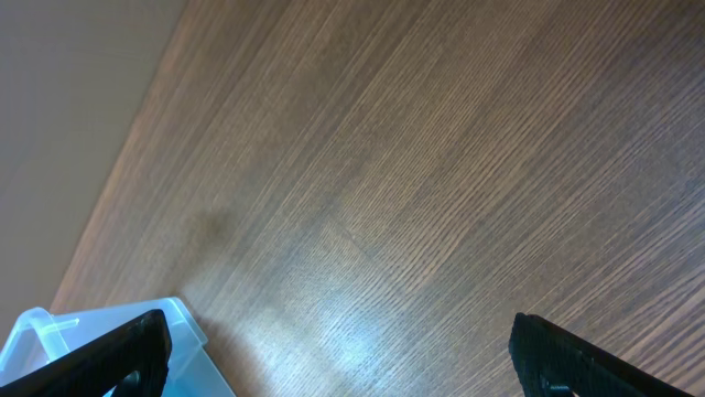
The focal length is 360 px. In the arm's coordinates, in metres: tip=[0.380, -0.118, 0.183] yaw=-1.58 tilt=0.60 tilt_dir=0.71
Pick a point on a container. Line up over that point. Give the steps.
Container: pixel (47, 335)
Spot straight below the gripper: (457, 246)
Gap right in the image: about -0.297 m
Gap up in the image: about -0.074 m
Image right, in the arm's axes = (cos(yaw), sin(yaw)) = (cos(-1.58), sin(-1.58)) = (-0.009, -1.000)
Image up, in the arm's axes = (-sin(yaw), cos(yaw)) = (1.000, -0.009)
Move = gap right * image right + gap up * image up = -0.297 * (-0.009, -1.000) + (-0.074) * (1.000, -0.009) = (-0.071, 0.298) m
Target = tip + move = (0.380, -0.118) + (-0.071, 0.298) = (0.309, 0.180) m
Length of the move = sqrt((-0.071)^2 + 0.298^2) = 0.306 m
Lined up before the move (within 0.02 m)? 0.306 >= 0.02, so no
